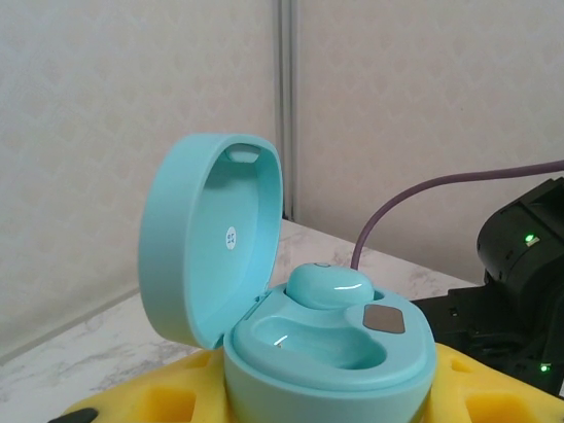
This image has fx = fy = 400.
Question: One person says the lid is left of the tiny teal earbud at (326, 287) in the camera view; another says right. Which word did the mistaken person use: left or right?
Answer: right

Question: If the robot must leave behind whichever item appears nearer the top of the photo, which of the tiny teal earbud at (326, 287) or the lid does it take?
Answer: the tiny teal earbud

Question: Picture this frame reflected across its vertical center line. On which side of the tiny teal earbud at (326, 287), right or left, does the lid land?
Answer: right

